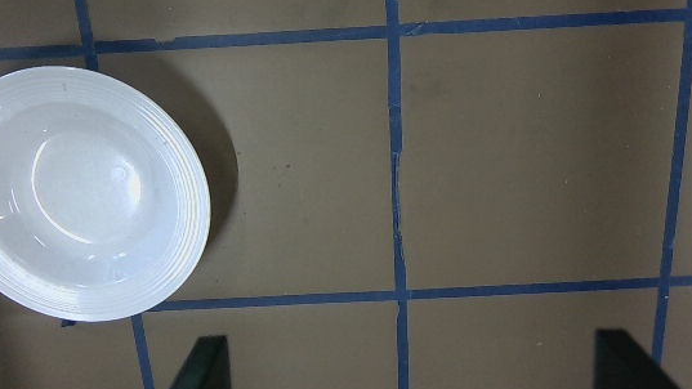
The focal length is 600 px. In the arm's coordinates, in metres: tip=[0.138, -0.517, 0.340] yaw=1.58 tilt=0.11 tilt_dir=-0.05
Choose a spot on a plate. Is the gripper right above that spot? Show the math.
Plate: pixel (79, 191)
Going straight down, the gripper lands at: (380, 110)
Gap right in the picture ≈ -0.257 m
Gap up in the picture ≈ -0.063 m
Picture right, in the arm's axes = (cos(yaw), sin(yaw)) = (cos(1.58), sin(1.58)) = (-0.009, 1.000)
Picture up, in the arm's axes = (-sin(yaw), cos(yaw)) = (-1.000, -0.009)
Move = gap right × picture right + gap up × picture up = -0.257 × (-0.009, 1.000) + (-0.063) × (-1.000, -0.009) = (0.065, -0.256) m
Target = tip + move = (0.138, -0.517) + (0.065, -0.256) = (0.203, -0.773) m
Length of the move = √(0.065² + (-0.256)²) = 0.264 m
Lined up (within 0.02 m)? 0.264 ≥ 0.02, so no
